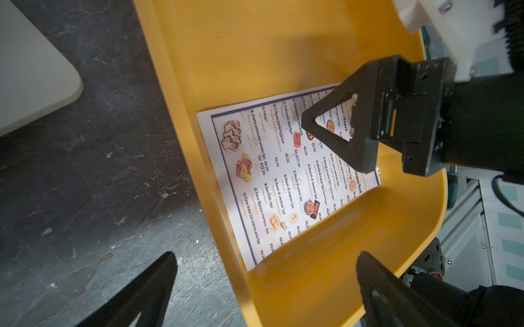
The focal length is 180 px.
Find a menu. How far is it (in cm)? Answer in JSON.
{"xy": [284, 179], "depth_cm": 19.1}
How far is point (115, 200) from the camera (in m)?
0.140
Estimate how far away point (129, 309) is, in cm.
6.5
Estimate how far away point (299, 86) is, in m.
0.203
